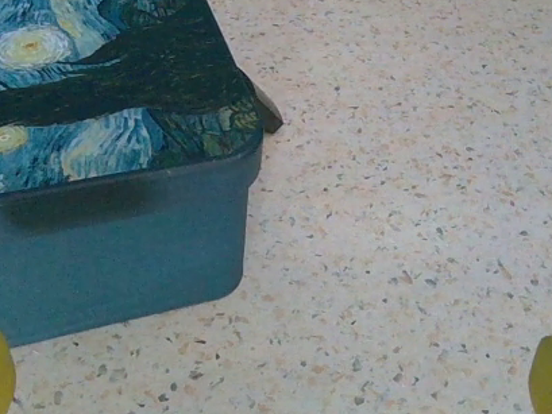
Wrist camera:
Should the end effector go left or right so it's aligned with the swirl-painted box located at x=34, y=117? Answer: Left
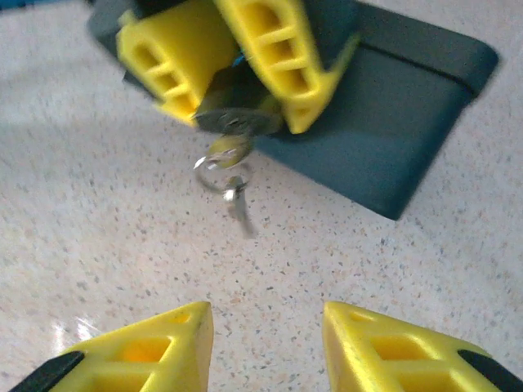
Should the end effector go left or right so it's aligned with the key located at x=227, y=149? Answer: Left
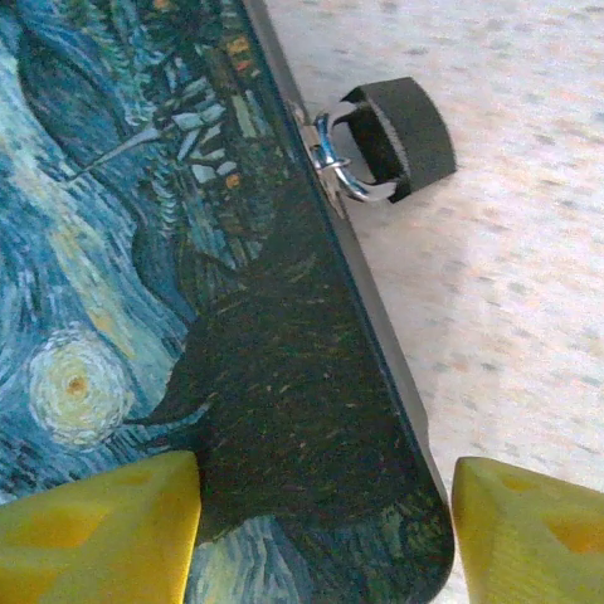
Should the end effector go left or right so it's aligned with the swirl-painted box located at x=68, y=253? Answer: Left
